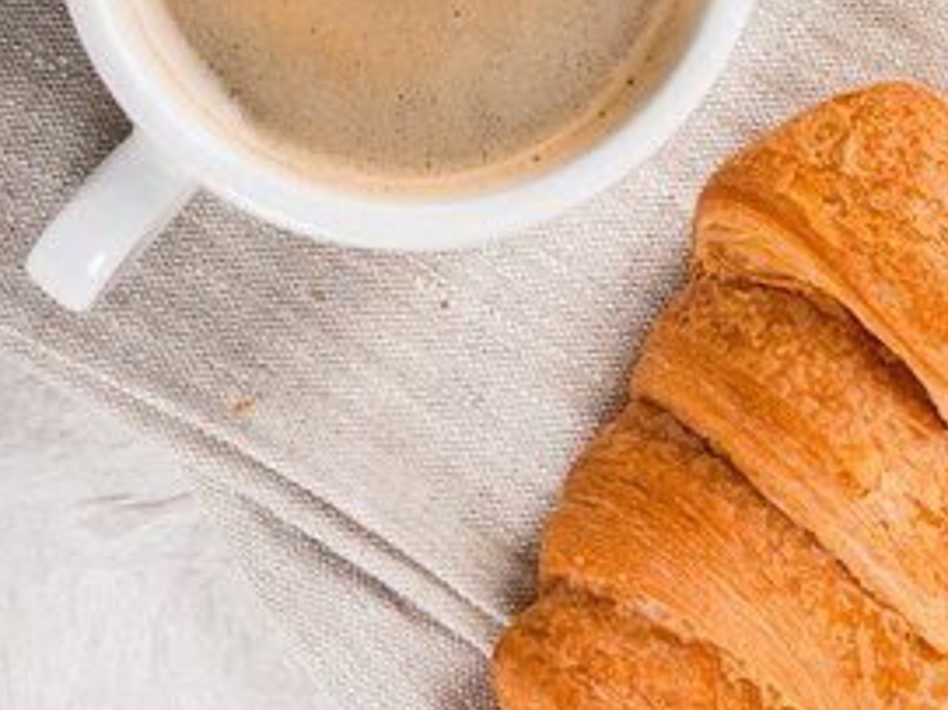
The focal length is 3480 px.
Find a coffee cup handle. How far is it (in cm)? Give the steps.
Pixel: (110, 222)
Endpoints: (47, 292), (166, 159)
Size in the image = √((166 - 47)² + (292 - 159)²) = 178 px
Actual size ≈ 2.2 cm
Distance = focal length × actual size / size in the image = 3480 × 2.2 / 178 = 43.0 cm
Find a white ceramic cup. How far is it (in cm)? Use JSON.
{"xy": [169, 99], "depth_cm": 43.6}
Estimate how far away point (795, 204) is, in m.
0.442
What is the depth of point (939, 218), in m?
0.437
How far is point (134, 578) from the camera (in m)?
0.507
